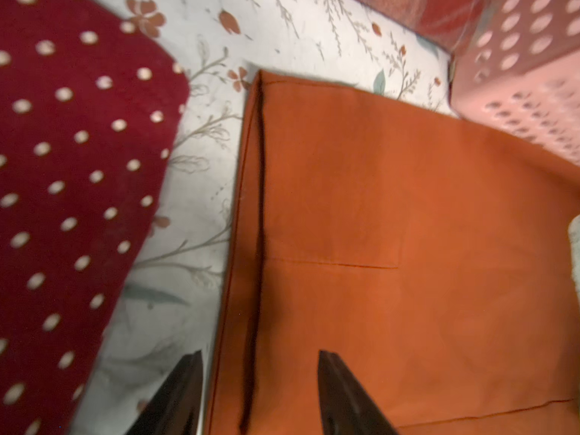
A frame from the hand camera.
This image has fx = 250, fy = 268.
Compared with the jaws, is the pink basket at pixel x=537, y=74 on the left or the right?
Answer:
Right
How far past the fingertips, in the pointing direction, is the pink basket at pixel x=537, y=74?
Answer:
0.116 metres
